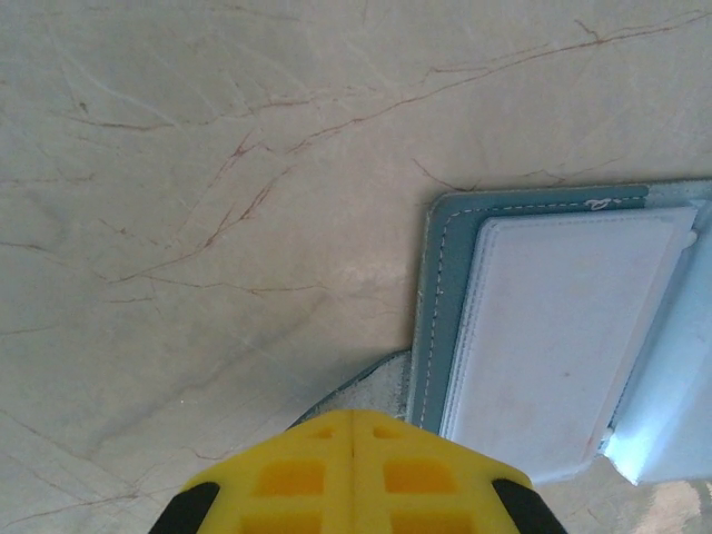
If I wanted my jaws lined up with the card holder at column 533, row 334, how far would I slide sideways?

4.5 cm to the right

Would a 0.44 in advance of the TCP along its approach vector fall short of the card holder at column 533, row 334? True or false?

True

